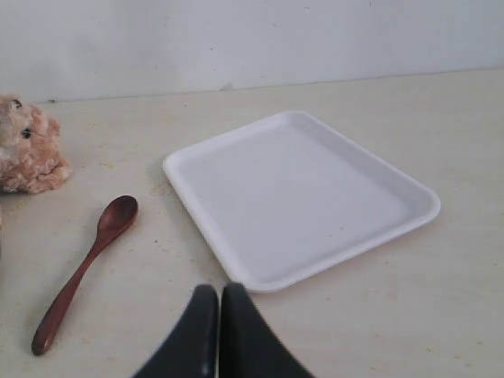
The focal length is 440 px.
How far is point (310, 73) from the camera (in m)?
0.649
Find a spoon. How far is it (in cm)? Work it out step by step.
Pixel: (121, 211)
Edge pixels: (31, 347), (131, 196)
Size in the image = √((131 − 31)² + (347 − 196)²) = 181 px
Physical size ≈ 17.6 cm
Distance = focal length × physical size ÷ size in the image = 440 × 17.6 ÷ 181 = 42.8 cm
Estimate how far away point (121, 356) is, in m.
0.330
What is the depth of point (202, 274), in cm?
38.2
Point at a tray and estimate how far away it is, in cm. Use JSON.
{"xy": [284, 197], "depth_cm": 44.5}
